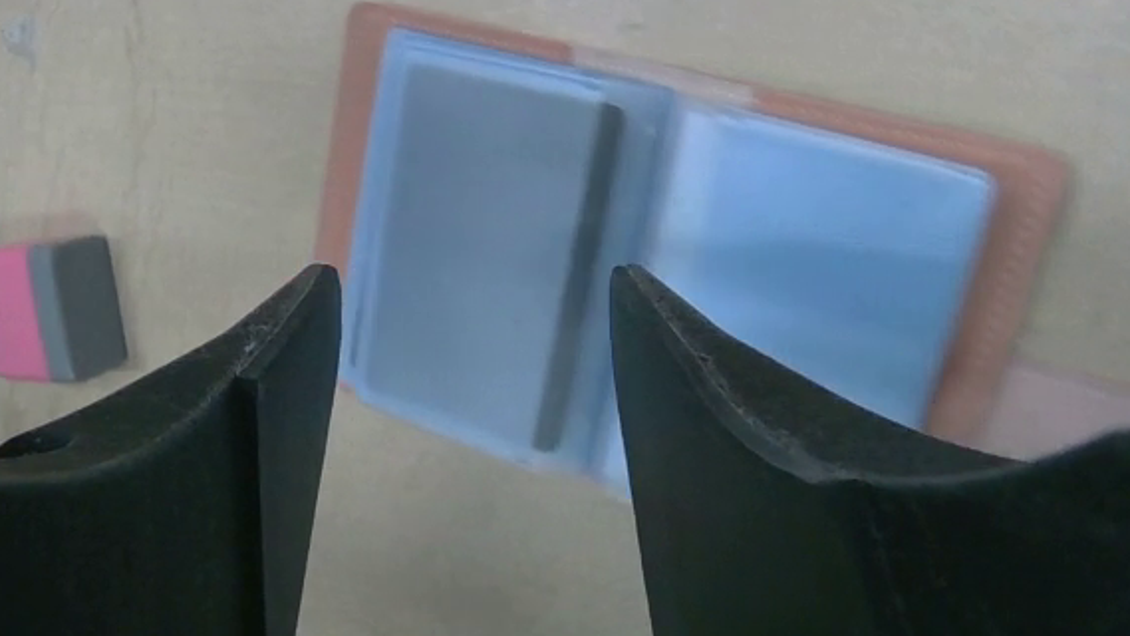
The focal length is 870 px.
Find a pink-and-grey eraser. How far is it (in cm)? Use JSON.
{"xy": [36, 289], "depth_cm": 25.7}
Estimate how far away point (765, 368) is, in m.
0.098
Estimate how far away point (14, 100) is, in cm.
28.0
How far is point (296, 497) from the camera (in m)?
0.114
